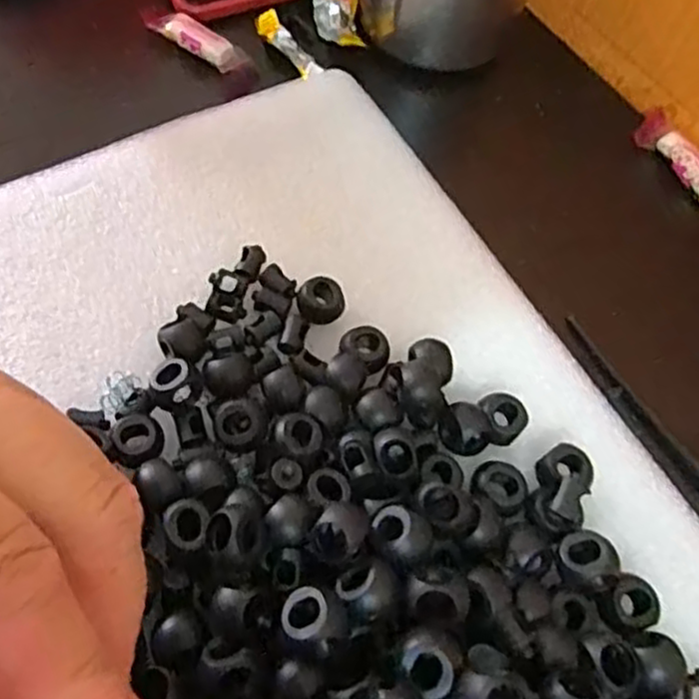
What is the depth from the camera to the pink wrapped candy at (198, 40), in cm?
35.5
